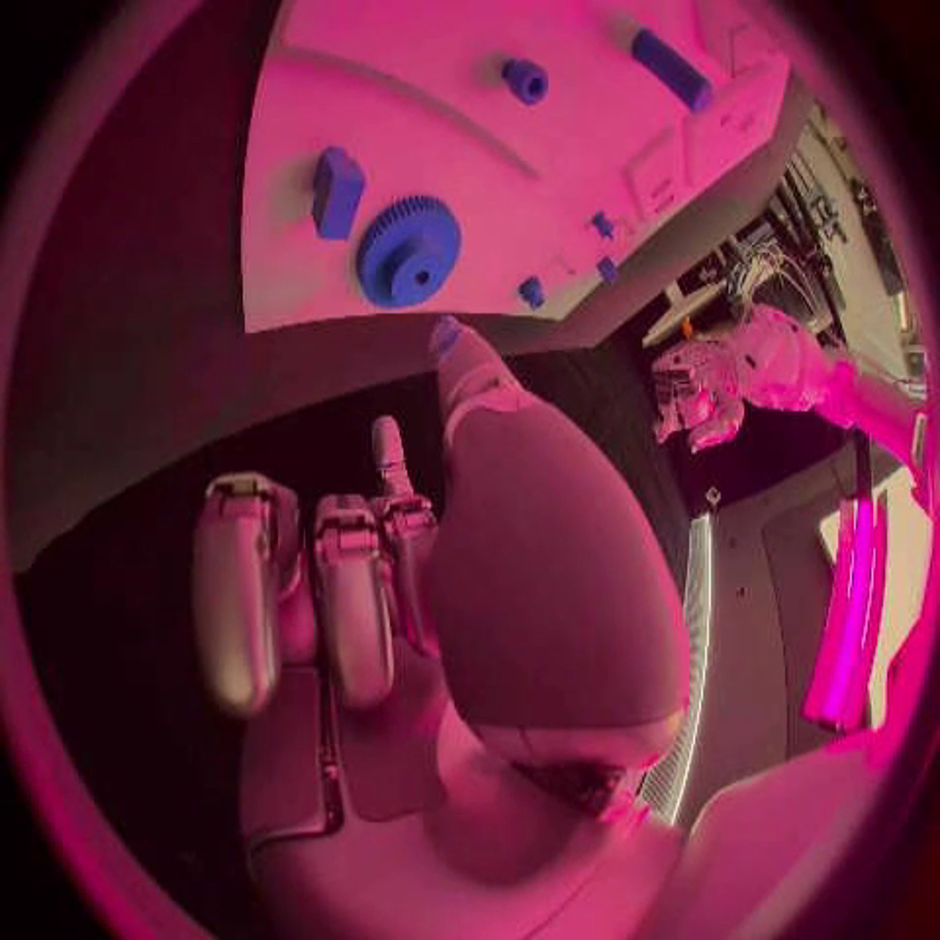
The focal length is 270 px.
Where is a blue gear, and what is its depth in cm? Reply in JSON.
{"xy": [412, 245], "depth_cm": 11.7}
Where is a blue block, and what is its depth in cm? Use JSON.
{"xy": [333, 214], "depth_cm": 7.1}
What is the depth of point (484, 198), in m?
0.128
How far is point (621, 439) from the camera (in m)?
1.431
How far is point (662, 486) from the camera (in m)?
1.699
